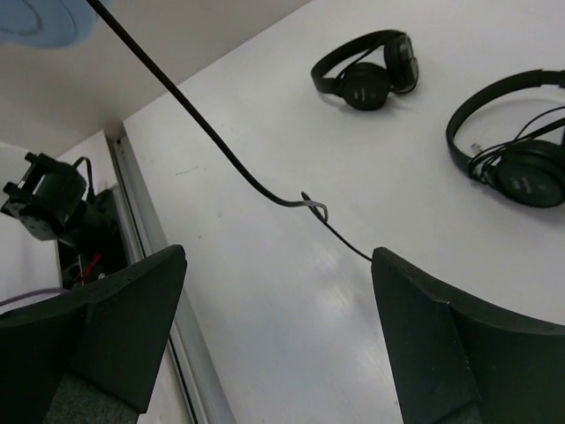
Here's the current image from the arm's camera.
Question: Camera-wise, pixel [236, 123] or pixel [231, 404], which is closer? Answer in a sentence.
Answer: Depth-wise, of pixel [236, 123] and pixel [231, 404], the nearer is pixel [231, 404].

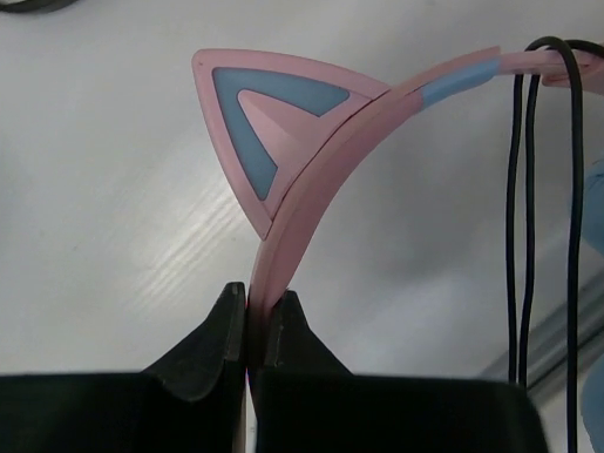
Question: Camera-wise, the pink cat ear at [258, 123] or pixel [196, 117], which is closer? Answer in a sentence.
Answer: Depth-wise, of the pink cat ear at [258, 123] and pixel [196, 117], the nearer is the pink cat ear at [258, 123].

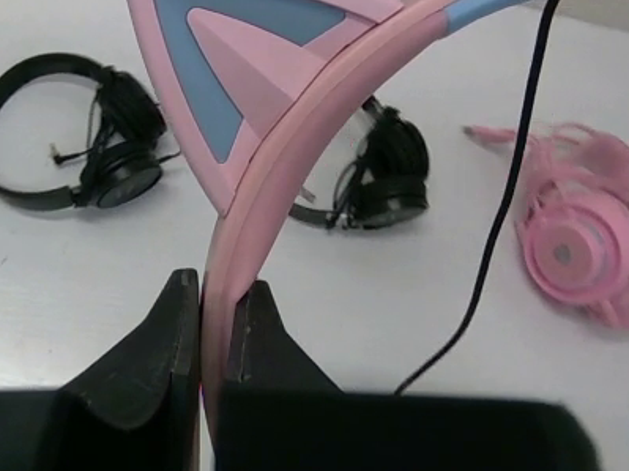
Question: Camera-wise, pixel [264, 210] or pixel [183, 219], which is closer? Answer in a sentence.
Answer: Depth-wise, of pixel [264, 210] and pixel [183, 219], the nearer is pixel [264, 210].

